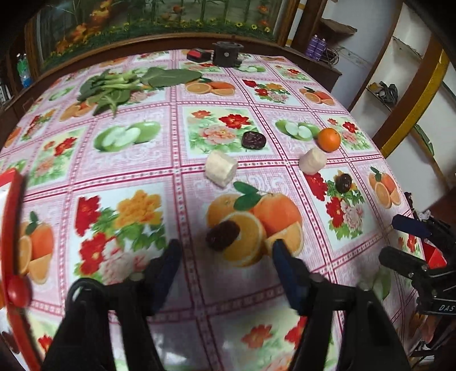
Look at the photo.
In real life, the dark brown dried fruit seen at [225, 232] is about 1.1 inches long.
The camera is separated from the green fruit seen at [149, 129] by 7.2 inches.
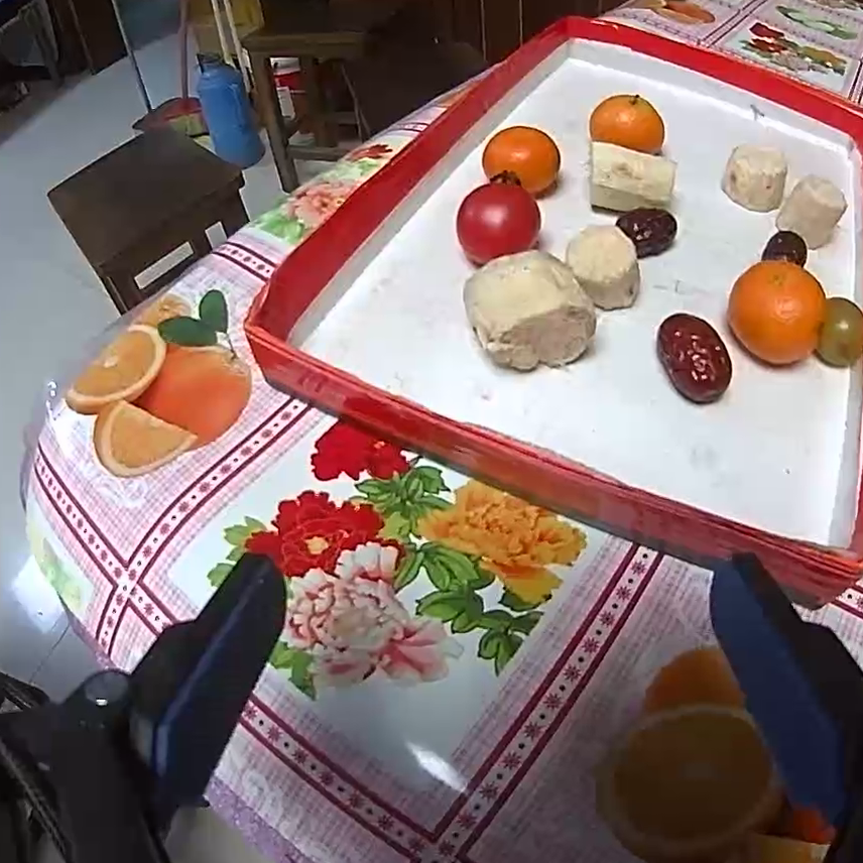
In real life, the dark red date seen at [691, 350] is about 1.2 inches long.
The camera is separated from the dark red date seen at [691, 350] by 7.6 inches.
